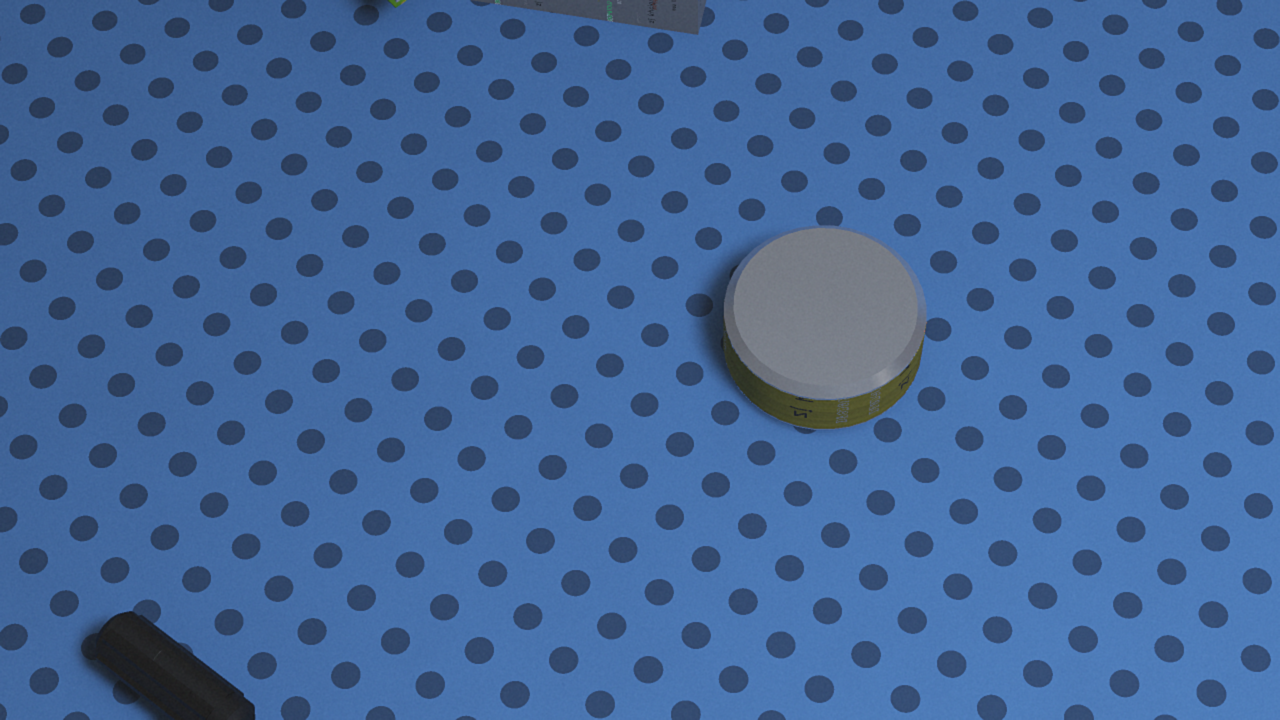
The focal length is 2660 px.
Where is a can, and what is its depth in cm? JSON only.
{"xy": [824, 327], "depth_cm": 110.6}
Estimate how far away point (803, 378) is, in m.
1.094
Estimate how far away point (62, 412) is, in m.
1.133
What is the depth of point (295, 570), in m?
1.094
